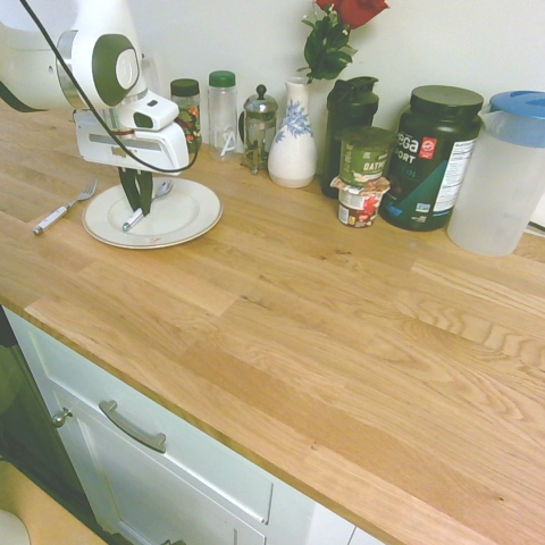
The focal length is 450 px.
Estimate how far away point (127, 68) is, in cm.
58.5
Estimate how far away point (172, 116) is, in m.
0.68
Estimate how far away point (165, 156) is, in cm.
70.6
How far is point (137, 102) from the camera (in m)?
0.67
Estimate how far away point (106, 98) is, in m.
0.57
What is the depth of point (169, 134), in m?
0.68
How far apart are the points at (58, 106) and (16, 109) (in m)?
0.06
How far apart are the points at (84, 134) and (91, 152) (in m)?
0.03
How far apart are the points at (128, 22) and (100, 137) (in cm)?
19.1
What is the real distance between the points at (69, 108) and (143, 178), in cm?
19.0
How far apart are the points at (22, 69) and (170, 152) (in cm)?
22.5
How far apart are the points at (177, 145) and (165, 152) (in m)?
0.02
